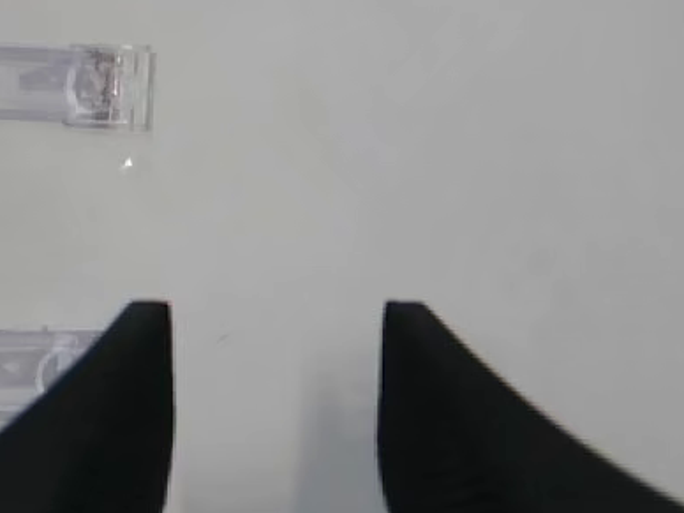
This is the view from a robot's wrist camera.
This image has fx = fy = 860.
Q: When you look at this picture and think about how far things are from the camera, which would you say is nearer, the surface at (251, 4) or the surface at (29, 422)? Tell me briefly.
A: The surface at (29, 422) is closer to the camera.
Q: From this vantage point, how far off is the surface at (469, 175)? Tell me briefly.
A: Somewhere near 39.8 cm.
Q: For the log: distance between the surface at (29, 422) and the surface at (60, 16)? Tell me briefly.
A: I get 32.7 cm.
Q: Which is the more faraway one, the surface at (161, 448) or the surface at (327, 7)? Tell me briefly.
A: The surface at (327, 7), it's more distant.
Q: Please report the distance between the lens and the surface at (60, 16). Tell me briefly.
A: The camera is 37.3 cm from the surface at (60, 16).
Q: how far is it the surface at (327, 7) to the surface at (469, 175)
Tell me briefly.
A: Roughly 10.4 cm in a straight line.
Q: distance camera the surface at (402, 156)
Tell me briefly.
A: Close to 39.3 cm.
Q: Report the point-to-point distance between the surface at (251, 4) and the surface at (402, 156). Tell me briefly.
A: My estimate is 10.1 cm.
